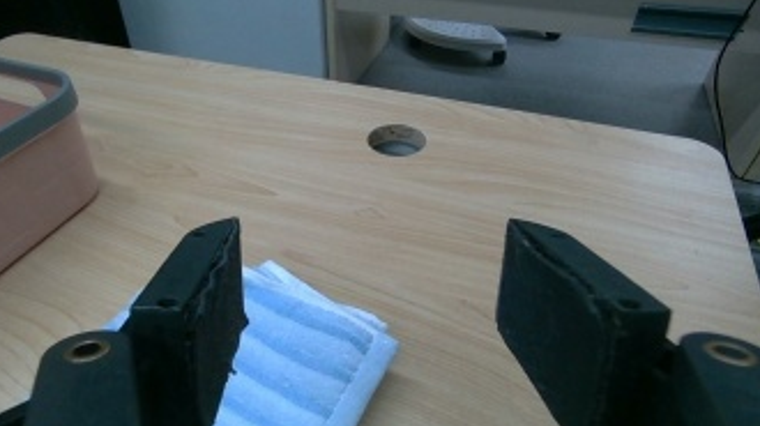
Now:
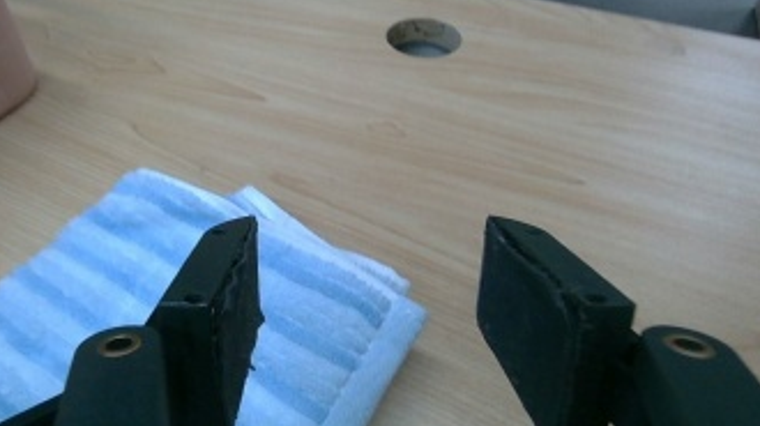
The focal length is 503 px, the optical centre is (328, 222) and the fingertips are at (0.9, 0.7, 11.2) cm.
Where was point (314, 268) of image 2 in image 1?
[319, 315]
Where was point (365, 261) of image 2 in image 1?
[354, 310]
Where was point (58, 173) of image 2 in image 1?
[121, 256]
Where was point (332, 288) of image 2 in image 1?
[332, 329]
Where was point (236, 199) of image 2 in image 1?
[258, 269]
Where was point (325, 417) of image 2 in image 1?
[331, 414]
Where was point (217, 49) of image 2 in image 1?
[236, 155]
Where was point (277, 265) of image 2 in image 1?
[293, 315]
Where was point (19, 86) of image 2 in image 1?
[87, 191]
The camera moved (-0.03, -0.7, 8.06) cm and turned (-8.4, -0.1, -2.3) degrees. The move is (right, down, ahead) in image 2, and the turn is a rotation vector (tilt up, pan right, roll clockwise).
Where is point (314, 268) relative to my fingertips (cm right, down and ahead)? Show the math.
In image 1: (319, 315)
Lens distortion: small
With the camera's turn undone = (319, 315) rotated by (8.4, 0.1, 2.3) degrees = (318, 240)
Shift in y = 240 − 268 = -28 px
Pixels from centre = 240 − 222 = 18 px
Depth = (focal length × move down − pixels from centre × move ahead) ÷ shift = (503 × (-0.7) − 18 × 8.06) ÷ (-28) = (-352.1 − 145.08) ÷ (-28) = -497.18 ÷ (-28) = 17.8 cm
Right of the camera = (x − centre x) × depth ÷ focal length = (314 − 328) × 17.8 ÷ 503 = -0.5 cm
Down from the camera = (y − centre y) × depth ÷ focal length = (268 − 222) × 17.8 ÷ 503 = 1.6 cm
From the fingertips = (right, down, depth) − fingertips = (-0.5, 1.6, 17.8) − (0.9, 0.7, 11.2) = (-1.4, 0.9, 6.6) cm
Between the fingers? no
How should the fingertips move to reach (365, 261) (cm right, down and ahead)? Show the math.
In image 1: (354, 310)
Lens distortion: small
With the camera's turn undone = (354, 310) rotated by (8.4, 0.1, 2.3) degrees = (352, 236)
Shift in y = 236 − 261 = -25 px
Pixels from centre = 236 − 222 = 14 px
Depth = (focal length × move down − pixels from centre × move ahead) ÷ shift = (503 × (-0.7) − 14 × 8.06) ÷ (-25) = (-352.1 − 112.84) ÷ (-25) = -464.94 ÷ (-25) = 18.6 cm
Right of the camera = (x − centre x) × depth ÷ focal length = (365 − 328) × 18.6 ÷ 503 = 1.4 cm
Down from the camera = (y − centre y) × depth ÷ focal length = (261 − 222) × 18.6 ÷ 503 = 1.4 cm
From the fingertips = (right, down, depth) − fingertips = (1.4, 1.4, 18.6) − (0.9, 0.7, 11.2) = (0.5, 0.7, 7.4) cm
Between the fingers? no
